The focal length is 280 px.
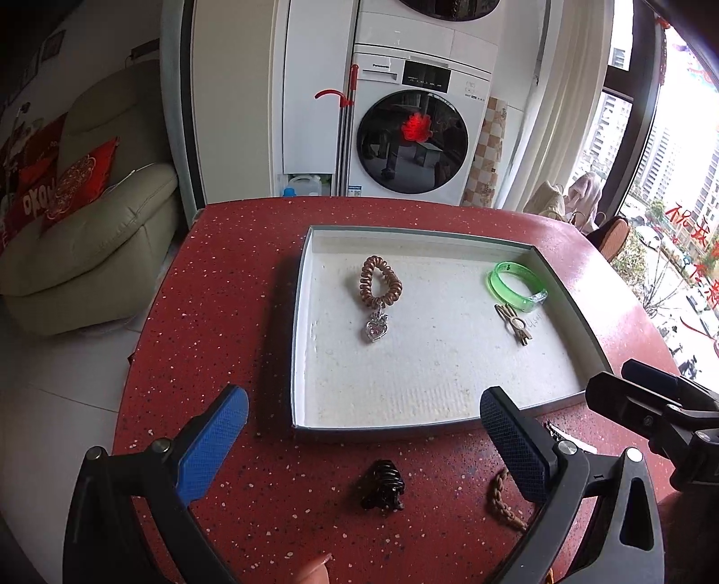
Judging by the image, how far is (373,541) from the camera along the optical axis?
127 millimetres

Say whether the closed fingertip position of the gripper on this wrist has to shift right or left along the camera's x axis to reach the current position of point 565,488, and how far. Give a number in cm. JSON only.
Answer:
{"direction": "right", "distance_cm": 5.3}

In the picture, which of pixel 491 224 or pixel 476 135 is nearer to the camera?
pixel 491 224

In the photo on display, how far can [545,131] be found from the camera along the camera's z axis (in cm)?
82.1

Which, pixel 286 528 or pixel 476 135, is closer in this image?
pixel 286 528

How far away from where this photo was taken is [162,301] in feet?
0.78

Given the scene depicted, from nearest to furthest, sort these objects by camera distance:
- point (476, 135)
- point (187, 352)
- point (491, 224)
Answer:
1. point (187, 352)
2. point (491, 224)
3. point (476, 135)

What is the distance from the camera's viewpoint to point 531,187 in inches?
39.38

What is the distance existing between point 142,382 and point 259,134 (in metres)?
0.80

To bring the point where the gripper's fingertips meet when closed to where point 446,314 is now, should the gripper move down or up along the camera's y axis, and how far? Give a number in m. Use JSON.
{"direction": "up", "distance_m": 0.028}

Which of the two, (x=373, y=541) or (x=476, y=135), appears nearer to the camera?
(x=373, y=541)

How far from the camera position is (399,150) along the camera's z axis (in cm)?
104.4

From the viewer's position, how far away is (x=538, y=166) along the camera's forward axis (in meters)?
0.92

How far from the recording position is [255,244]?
313mm

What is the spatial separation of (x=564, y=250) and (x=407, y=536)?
49.7cm

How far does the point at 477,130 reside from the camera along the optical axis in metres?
0.98

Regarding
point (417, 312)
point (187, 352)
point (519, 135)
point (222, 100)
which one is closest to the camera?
point (187, 352)

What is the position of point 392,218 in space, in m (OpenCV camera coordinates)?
(0.044, -0.128, 0.384)

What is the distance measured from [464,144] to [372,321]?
117.7 centimetres

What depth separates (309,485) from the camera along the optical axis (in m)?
0.15

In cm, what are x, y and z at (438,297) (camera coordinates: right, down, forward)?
(7.6, -1.0, 27.2)

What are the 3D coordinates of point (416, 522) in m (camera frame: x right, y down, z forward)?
(0.035, 0.139, 0.137)

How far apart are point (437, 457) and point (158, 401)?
0.22 meters

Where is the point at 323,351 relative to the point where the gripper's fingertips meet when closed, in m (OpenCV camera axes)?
(-0.031, 0.001, 0.088)

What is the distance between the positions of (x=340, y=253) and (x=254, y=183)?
71.5 cm

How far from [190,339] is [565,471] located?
268 millimetres

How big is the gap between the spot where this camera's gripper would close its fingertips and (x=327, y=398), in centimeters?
7.3
